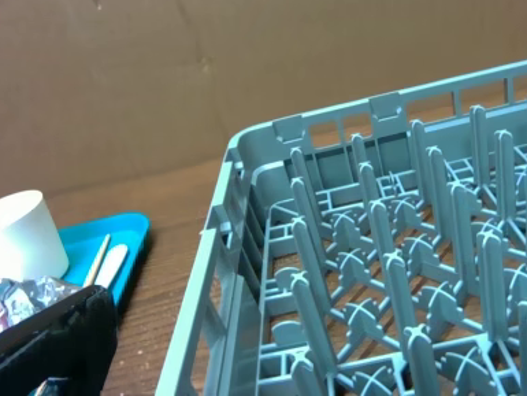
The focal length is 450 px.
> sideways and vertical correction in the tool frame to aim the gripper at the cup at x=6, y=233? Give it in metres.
0.281 meters to the left; 0.159 meters down
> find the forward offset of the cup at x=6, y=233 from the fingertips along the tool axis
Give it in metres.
0.248 meters
